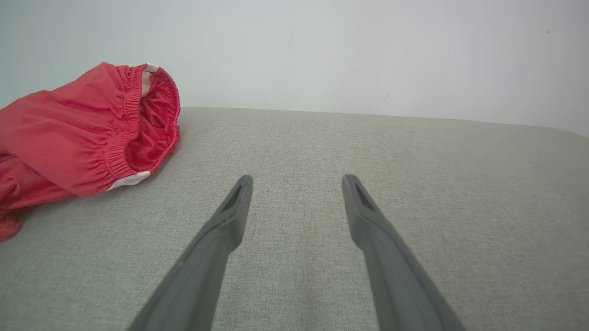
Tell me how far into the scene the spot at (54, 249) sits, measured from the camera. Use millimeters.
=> 190
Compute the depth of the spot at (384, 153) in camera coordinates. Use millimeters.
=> 315
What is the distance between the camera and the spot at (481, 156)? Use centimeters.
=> 32.7
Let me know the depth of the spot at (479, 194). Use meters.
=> 0.257
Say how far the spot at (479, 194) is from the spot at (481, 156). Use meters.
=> 0.107
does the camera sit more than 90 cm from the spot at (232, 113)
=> no
